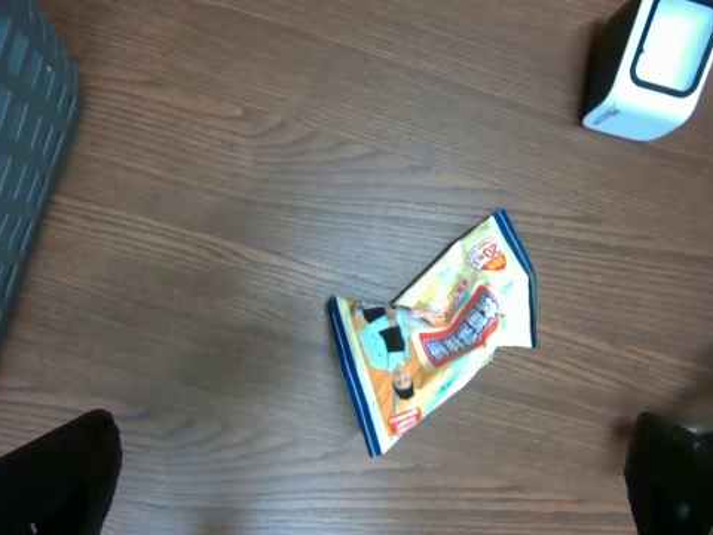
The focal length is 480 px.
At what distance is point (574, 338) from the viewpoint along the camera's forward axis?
489 millimetres

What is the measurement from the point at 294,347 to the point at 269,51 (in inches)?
10.90

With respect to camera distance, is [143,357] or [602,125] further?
[602,125]

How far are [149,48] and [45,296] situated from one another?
237 millimetres

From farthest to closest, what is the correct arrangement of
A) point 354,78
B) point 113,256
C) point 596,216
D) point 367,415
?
point 596,216 → point 354,78 → point 113,256 → point 367,415

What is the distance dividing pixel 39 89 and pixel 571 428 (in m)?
0.547

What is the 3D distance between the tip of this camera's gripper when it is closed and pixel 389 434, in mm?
312

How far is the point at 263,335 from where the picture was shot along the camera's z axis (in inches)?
17.44

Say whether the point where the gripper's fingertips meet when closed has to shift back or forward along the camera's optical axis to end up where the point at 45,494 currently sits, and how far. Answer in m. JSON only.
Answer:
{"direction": "back", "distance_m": 0.018}

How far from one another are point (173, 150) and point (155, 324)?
15.6cm

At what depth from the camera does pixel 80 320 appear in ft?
1.379

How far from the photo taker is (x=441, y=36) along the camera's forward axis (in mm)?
479

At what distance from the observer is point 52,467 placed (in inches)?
3.07

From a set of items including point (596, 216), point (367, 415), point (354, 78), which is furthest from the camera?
point (596, 216)

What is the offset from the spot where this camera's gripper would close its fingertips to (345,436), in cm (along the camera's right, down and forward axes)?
(-1.1, 12.4, 35.5)

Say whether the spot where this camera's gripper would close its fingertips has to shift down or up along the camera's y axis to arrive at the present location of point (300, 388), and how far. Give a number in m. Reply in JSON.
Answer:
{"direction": "down", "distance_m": 0.078}

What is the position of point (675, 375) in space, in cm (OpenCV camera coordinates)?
(34.1, 11.5, 50.5)

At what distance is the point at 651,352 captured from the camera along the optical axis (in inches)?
19.73

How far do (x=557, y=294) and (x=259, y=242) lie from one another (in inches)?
11.89

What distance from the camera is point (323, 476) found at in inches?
17.57

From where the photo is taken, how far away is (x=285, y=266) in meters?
0.448

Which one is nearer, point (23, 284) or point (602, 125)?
point (23, 284)

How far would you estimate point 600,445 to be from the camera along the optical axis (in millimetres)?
489

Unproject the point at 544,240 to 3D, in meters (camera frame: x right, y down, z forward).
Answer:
(0.192, -0.028, 0.487)

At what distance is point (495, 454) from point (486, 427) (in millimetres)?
28

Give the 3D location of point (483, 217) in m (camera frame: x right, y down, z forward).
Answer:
(0.127, -0.049, 0.478)

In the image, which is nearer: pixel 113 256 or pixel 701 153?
pixel 113 256
